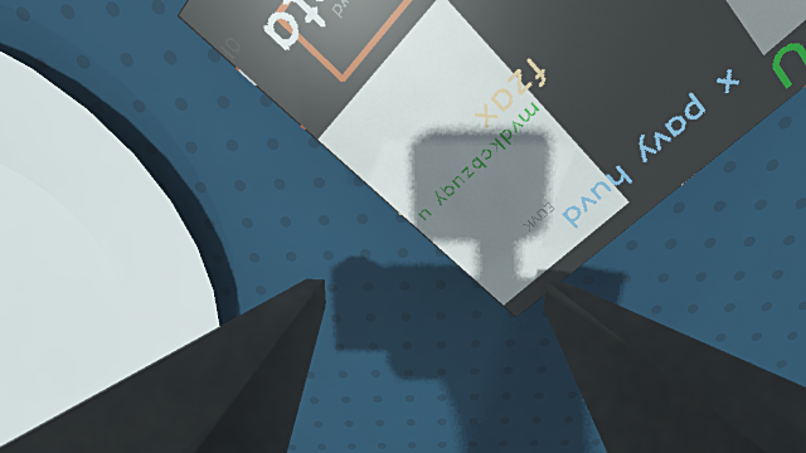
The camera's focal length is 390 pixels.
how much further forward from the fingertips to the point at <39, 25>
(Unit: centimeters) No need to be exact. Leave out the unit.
4
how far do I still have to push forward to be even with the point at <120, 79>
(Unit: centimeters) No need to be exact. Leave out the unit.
4
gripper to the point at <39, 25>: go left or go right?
left
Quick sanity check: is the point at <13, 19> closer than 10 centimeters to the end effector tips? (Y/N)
N
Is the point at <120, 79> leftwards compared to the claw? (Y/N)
Y
